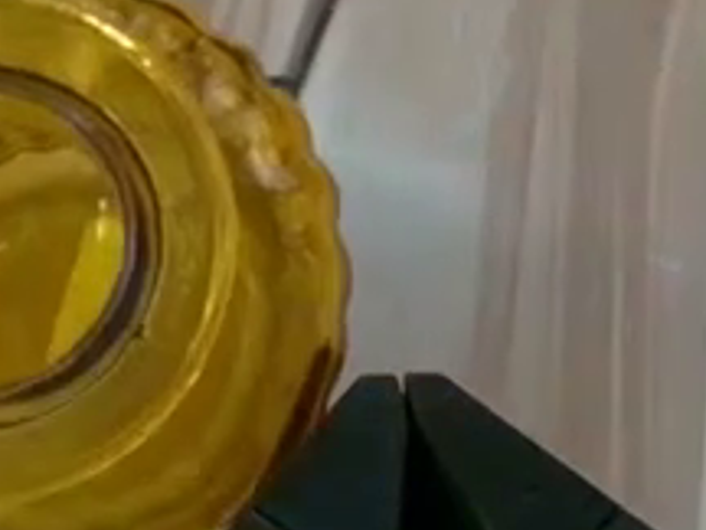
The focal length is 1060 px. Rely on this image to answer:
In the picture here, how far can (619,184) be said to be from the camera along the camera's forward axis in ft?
0.761

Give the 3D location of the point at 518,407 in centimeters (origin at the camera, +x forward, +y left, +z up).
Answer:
(22.1, -3.4, -2.9)

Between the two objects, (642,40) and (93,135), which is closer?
(93,135)

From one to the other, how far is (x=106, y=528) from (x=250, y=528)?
0.028m

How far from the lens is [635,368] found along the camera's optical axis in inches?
8.91

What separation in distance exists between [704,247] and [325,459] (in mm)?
170

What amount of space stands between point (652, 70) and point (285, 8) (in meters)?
0.083

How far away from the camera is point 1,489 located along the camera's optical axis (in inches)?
3.63

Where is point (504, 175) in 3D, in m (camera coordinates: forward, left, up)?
(0.228, -0.032, 0.019)

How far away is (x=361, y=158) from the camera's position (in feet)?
0.733

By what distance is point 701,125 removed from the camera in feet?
0.779

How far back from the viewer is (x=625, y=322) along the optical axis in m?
0.227

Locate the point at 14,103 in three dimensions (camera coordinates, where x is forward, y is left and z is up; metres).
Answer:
(0.103, 0.033, 0.016)

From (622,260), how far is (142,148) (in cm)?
15.1

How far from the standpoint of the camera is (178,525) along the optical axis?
9.6cm

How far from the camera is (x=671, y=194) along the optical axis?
9.20 inches

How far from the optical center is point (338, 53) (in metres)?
0.226

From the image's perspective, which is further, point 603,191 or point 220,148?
point 603,191

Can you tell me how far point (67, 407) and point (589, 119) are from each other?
0.542 ft

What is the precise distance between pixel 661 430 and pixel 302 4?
11.8 centimetres
